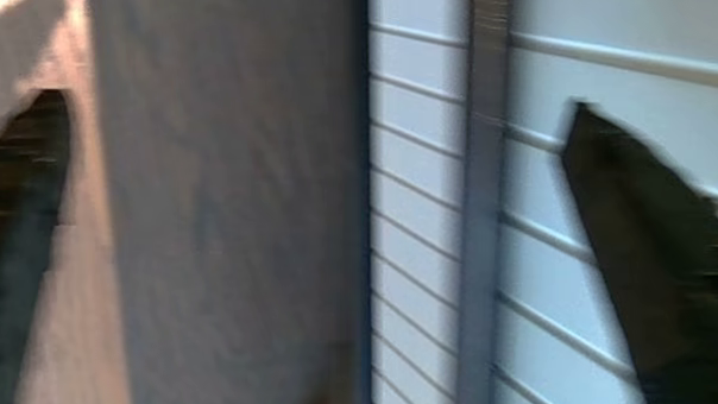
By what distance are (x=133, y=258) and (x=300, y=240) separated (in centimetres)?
10.3

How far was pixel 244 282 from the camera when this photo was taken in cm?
46.0

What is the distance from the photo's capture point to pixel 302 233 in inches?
18.47

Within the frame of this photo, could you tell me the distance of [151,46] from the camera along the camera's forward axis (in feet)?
1.27

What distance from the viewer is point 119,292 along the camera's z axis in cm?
42.3

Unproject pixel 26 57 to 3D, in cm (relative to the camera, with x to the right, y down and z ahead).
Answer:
(-16.5, -7.2, 35.7)

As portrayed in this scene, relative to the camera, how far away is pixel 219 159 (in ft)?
1.40

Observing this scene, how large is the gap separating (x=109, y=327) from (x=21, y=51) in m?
0.17

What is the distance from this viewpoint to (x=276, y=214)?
0.46m

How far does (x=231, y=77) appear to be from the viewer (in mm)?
413

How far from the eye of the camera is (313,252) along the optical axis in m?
0.48

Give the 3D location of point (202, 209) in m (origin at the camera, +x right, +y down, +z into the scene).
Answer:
(-0.091, 0.004, 0.431)

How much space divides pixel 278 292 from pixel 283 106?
4.68 inches

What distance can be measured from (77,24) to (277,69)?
0.11 meters

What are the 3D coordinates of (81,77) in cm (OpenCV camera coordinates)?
(-14.3, -6.4, 37.3)

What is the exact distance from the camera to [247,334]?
1.557ft
